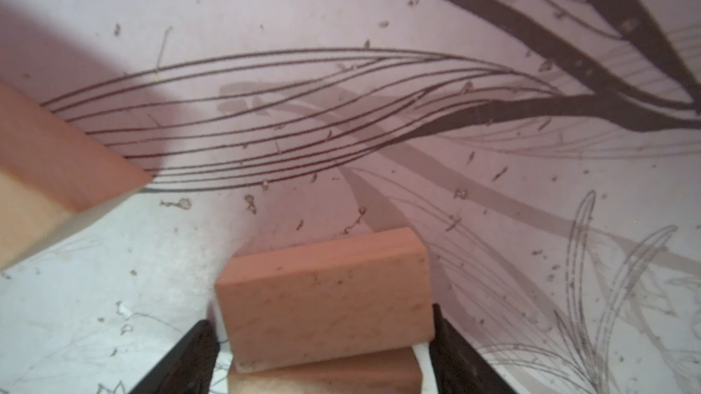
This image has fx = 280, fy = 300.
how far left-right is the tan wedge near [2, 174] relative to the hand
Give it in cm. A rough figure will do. 6 cm left
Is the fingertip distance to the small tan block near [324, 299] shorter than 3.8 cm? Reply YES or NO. YES
